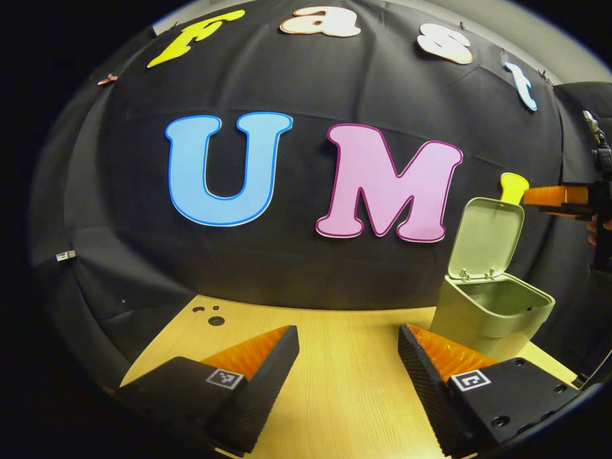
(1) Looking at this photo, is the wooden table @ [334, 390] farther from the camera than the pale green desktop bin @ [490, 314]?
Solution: Yes
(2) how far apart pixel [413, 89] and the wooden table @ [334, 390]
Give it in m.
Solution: Roughly 0.824 m in a straight line.
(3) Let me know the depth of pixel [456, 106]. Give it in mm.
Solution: Estimated at 397 mm.
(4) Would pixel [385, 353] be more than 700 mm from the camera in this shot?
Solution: No
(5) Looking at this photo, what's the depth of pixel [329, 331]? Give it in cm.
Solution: It's roughly 55.6 cm from the lens.
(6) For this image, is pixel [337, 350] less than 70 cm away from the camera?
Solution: Yes
